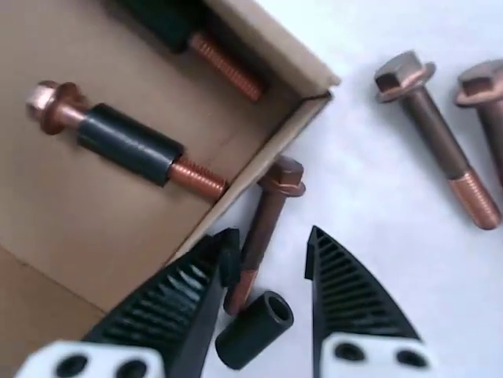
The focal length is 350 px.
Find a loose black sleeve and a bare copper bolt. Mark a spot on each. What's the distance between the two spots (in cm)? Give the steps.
Loose black sleeve: pixel (255, 330), depth ≈ 16.1 cm
Bare copper bolt: pixel (263, 217), depth ≈ 14.7 cm
Difference across the image ≈ 5.2 cm
Depth difference = 16.1 - 14.7 = 1.4 cm
Total distance = √(difference across the image² + depth difference²) = √(5.2² + 1.4²) = 5.4 cm
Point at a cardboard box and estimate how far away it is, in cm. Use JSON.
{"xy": [79, 220], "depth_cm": 16.7}
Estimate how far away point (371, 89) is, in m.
0.134
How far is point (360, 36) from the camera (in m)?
0.129
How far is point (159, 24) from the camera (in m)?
0.128
